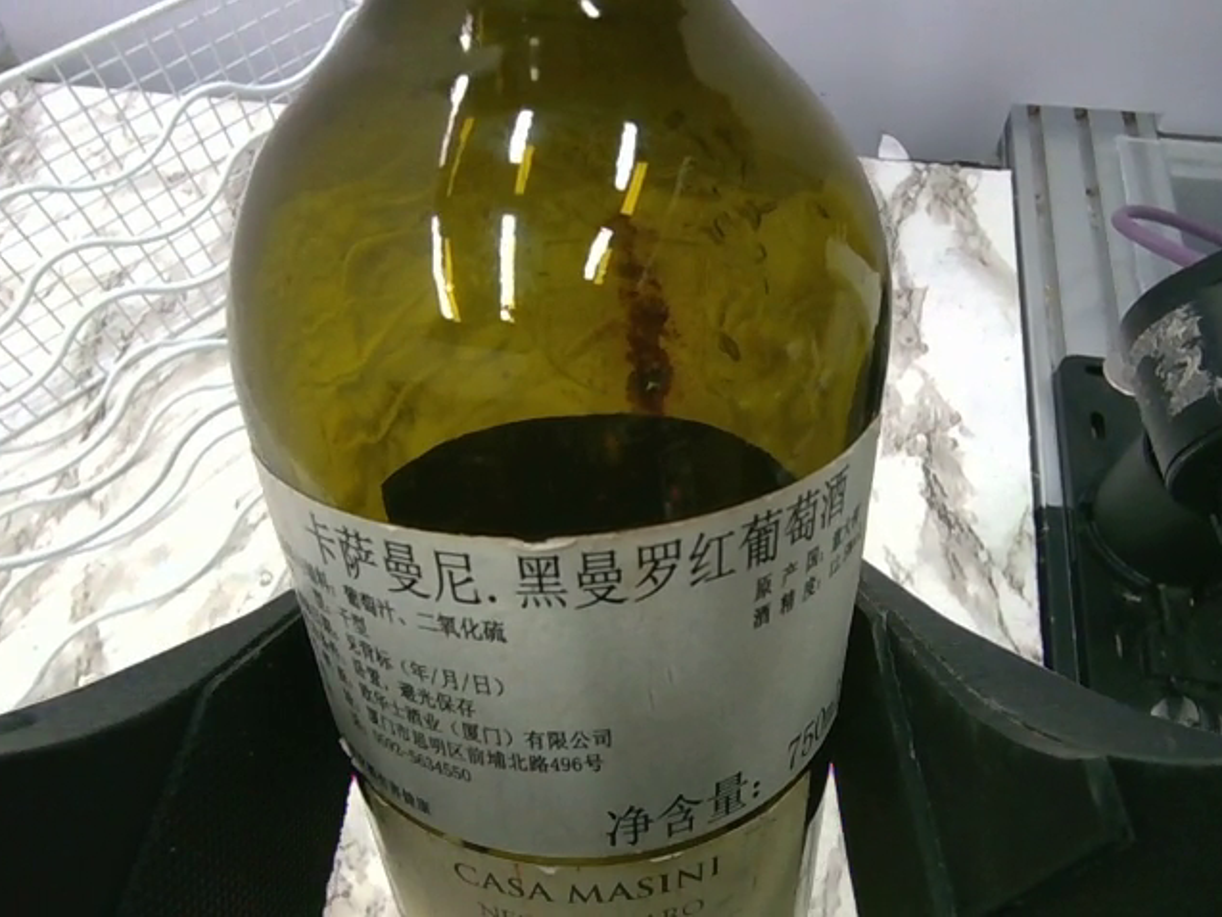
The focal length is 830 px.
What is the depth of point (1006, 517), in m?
0.381
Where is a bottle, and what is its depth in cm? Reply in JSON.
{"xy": [561, 311], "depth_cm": 7.1}
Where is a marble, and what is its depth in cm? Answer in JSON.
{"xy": [137, 467], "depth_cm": 41.2}
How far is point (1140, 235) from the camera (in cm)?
43.0
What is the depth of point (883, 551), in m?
0.374
